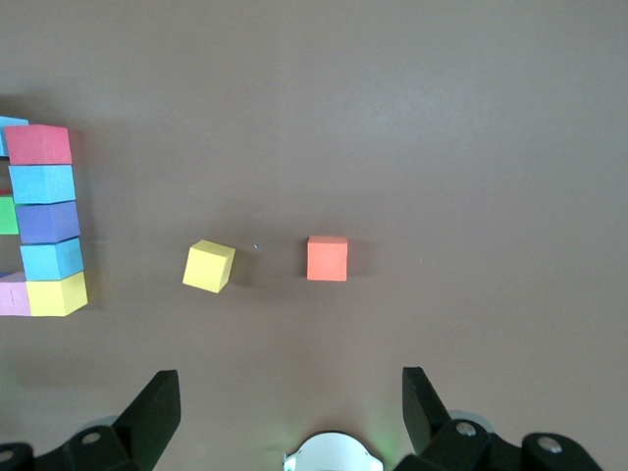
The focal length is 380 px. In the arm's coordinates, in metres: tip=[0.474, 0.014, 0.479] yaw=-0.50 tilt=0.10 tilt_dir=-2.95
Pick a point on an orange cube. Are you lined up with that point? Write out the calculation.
Orange cube: pixel (326, 250)
Going straight down, the gripper lands at: (330, 220)
Offset right in the image ≈ -0.004 m
Offset up in the image ≈ -0.040 m
Image right, in the arm's axes = (cos(yaw), sin(yaw)) = (cos(-0.50), sin(-0.50)) = (0.878, -0.479)
Image up, in the arm's axes = (-sin(yaw), cos(yaw)) = (0.479, 0.878)
Move = offset right × image right + offset up × image up = -0.004 × (0.878, -0.479) + (-0.040) × (0.479, 0.878) = (-0.023, -0.033) m
Goal = tip + move = (0.474, 0.014) + (-0.023, -0.033) = (0.451, -0.019) m
Length of the move = √((-0.023)² + (-0.033)²) = 0.040 m
Lined up (within 0.02 m)? 0.040 ≥ 0.02, so no
